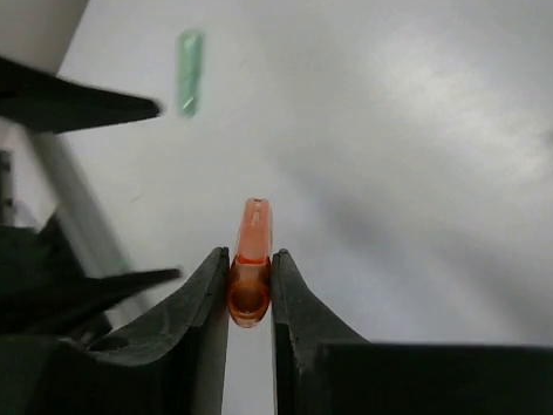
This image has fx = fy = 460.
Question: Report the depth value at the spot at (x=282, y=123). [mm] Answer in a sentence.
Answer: The distance from the camera to the spot at (x=282, y=123) is 408 mm.

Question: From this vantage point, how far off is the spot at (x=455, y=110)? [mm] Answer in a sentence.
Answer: In camera coordinates, the spot at (x=455, y=110) has a depth of 318 mm.

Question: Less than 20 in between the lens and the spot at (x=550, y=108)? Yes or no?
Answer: Yes

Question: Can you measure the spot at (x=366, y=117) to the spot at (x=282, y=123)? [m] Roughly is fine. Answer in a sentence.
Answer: The direct distance between the spot at (x=366, y=117) and the spot at (x=282, y=123) works out to 0.08 m.

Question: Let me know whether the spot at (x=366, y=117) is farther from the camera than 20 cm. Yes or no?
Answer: Yes

